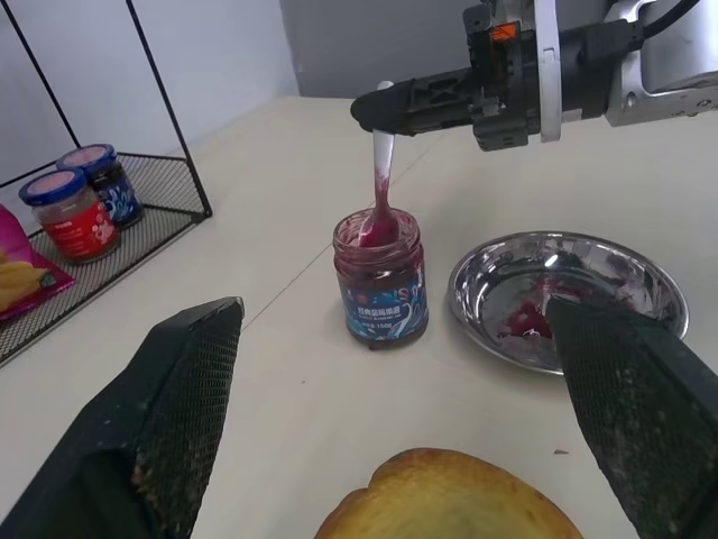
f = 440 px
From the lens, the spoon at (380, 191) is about 0.252 m away.
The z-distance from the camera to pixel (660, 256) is 0.324 m.
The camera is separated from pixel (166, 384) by 0.064 m.
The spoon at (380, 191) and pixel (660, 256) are 0.224 m apart.
